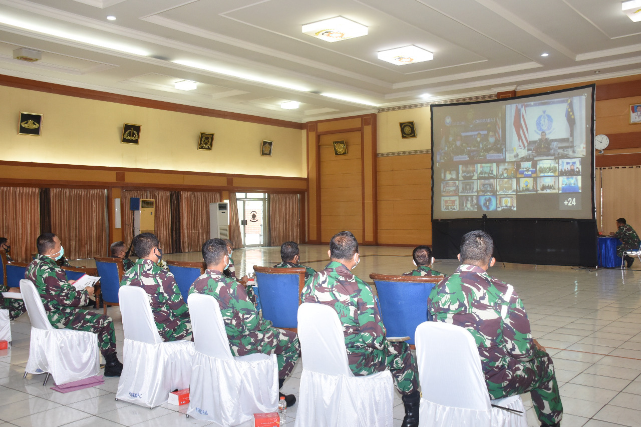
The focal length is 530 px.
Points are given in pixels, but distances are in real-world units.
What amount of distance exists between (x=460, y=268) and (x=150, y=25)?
8.74 metres

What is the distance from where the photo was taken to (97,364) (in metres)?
4.24

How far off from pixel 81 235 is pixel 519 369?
43.1 feet

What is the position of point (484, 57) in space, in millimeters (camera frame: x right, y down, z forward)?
(3852, -3669, 12461)

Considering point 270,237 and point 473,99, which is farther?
point 270,237

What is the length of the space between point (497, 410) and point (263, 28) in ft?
29.9

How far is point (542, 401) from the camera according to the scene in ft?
9.00

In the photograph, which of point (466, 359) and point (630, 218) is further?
point (630, 218)

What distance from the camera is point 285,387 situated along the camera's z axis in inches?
158

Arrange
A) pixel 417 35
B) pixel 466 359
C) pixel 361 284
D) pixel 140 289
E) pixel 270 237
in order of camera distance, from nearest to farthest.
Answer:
pixel 466 359
pixel 361 284
pixel 140 289
pixel 417 35
pixel 270 237

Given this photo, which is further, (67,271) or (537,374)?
(67,271)

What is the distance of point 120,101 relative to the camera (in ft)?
46.3

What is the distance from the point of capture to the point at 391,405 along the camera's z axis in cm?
298

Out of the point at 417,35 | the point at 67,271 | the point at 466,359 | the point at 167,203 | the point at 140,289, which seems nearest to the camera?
the point at 466,359

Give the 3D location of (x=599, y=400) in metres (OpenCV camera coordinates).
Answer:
(1.91, 1.28, 3.62)

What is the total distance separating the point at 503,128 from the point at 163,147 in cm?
920

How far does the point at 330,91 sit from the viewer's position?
49.7 feet

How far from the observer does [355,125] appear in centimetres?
1791

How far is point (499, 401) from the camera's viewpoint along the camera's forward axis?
2.54m

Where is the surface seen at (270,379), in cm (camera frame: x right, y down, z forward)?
(-32, 106, 337)

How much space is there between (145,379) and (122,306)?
537mm

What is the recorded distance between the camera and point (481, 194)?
12.2m

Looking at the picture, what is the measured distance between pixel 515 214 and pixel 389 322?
339 inches
